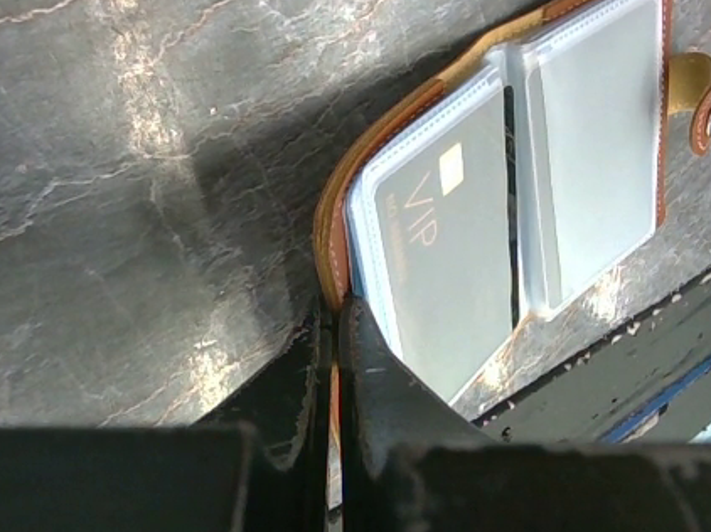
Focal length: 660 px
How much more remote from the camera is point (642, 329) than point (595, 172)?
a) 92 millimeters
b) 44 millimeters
a)
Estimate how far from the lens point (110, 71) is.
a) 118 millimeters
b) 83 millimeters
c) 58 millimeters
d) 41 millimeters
a)
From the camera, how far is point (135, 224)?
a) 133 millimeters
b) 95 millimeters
a)
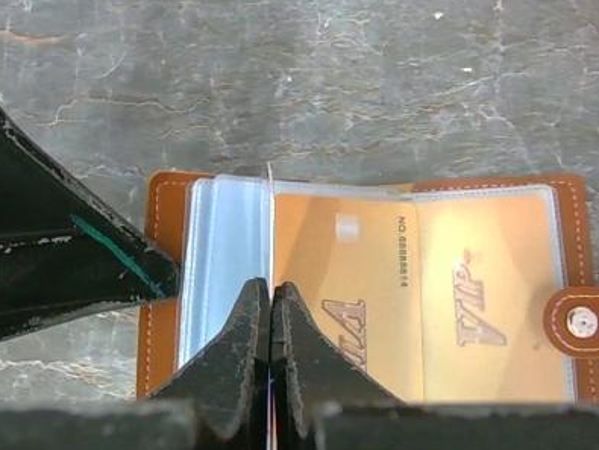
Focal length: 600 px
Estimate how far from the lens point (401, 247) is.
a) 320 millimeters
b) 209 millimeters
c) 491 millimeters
b)
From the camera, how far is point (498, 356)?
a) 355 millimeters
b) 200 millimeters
b)
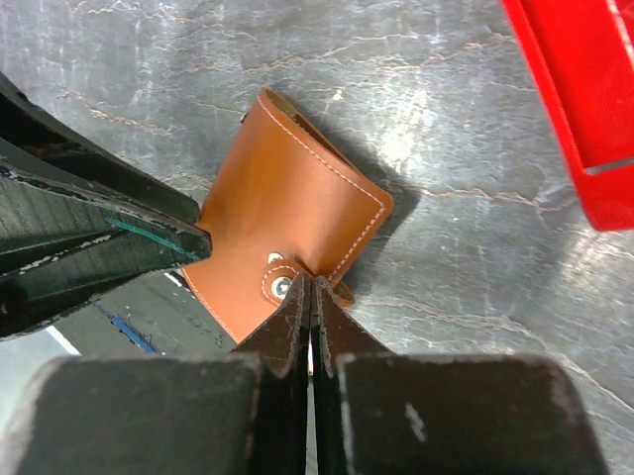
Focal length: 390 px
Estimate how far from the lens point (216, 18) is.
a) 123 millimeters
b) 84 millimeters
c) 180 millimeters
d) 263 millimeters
c)
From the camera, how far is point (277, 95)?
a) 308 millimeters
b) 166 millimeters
b)
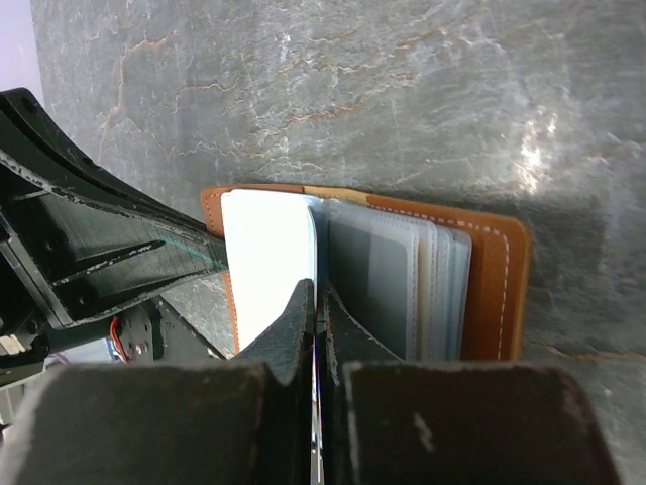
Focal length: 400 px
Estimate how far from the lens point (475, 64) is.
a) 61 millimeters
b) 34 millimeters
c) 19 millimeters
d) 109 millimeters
d)
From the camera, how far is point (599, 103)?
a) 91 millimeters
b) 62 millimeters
a)
